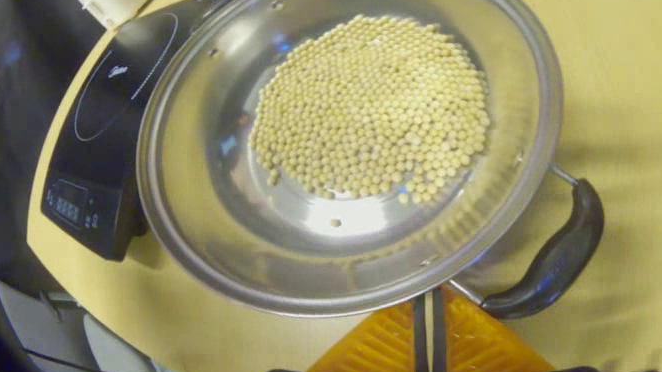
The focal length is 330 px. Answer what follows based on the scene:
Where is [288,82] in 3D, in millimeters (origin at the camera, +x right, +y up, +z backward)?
(-37, 90, -241)

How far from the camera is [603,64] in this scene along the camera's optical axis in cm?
17.8

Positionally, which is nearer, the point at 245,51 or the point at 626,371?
the point at 626,371

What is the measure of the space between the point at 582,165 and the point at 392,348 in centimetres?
18.4

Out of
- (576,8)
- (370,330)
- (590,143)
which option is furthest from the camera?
(576,8)

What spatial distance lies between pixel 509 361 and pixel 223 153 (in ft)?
0.765

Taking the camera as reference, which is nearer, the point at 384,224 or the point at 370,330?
the point at 370,330

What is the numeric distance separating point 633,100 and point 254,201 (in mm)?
308

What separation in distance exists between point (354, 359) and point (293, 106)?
0.196 m

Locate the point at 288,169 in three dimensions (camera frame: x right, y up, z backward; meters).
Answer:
(-0.030, 0.012, -0.223)

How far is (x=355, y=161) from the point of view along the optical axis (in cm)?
20.5

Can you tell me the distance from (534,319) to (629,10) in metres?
0.365

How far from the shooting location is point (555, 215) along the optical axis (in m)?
0.166

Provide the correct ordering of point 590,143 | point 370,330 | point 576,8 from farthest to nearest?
point 576,8, point 590,143, point 370,330

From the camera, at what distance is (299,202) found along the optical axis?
0.704 feet

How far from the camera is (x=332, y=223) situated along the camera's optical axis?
7.92 inches

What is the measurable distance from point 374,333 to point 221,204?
0.155 meters

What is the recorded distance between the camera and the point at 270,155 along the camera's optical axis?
23.1 cm

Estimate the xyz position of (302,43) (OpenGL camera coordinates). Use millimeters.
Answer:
(-31, 132, -246)

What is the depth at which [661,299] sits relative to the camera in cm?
11.4

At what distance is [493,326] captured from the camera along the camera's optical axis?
0.095 meters

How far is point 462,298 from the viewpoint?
12.1cm
